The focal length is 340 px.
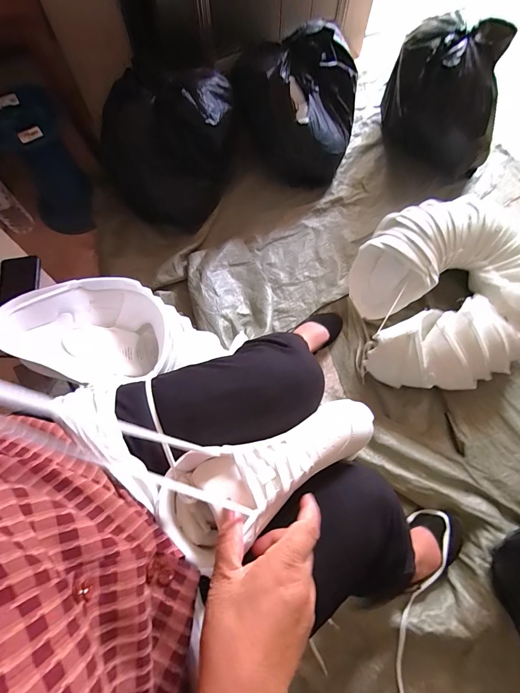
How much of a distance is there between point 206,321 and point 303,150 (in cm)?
60.4

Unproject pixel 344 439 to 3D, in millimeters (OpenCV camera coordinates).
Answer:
(88, 97, 349)

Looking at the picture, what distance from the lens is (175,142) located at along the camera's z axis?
0.841m

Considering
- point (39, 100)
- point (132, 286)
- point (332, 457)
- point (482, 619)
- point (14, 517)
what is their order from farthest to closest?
point (39, 100) > point (482, 619) > point (132, 286) > point (332, 457) > point (14, 517)

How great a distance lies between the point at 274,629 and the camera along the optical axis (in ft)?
0.768

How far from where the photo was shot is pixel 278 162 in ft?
3.407

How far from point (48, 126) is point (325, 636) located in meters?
1.257

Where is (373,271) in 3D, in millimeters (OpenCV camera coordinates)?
(307, -204, 915)

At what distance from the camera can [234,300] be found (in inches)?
36.32

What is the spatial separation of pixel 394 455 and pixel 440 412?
163 millimetres

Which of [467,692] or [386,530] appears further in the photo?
[467,692]

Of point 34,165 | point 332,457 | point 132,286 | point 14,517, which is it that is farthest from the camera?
point 34,165

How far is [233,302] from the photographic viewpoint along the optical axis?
0.914 meters

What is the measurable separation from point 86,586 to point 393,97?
1362mm

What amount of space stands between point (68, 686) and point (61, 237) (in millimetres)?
1089

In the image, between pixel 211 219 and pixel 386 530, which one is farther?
pixel 211 219

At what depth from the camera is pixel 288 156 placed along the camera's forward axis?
1.021 meters

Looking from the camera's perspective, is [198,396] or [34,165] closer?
[198,396]

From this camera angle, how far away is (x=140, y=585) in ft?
0.826

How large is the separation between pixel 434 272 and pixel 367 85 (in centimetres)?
89.1

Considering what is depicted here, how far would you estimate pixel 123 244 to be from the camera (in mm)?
1014

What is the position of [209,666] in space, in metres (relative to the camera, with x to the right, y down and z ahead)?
(-0.034, 0.213, 0.224)

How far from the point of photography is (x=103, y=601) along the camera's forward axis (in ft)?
0.770
